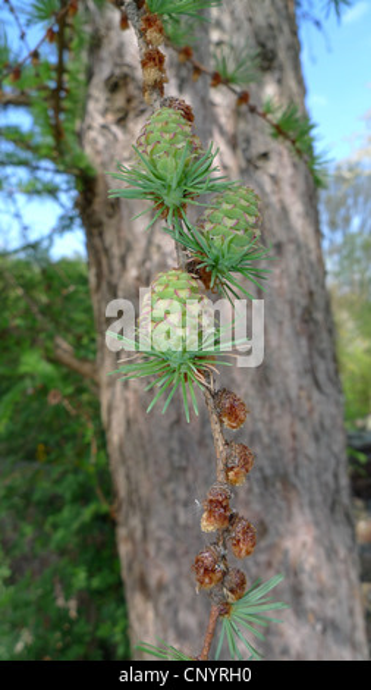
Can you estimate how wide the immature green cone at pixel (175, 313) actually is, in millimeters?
22
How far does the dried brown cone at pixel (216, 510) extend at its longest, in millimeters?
13
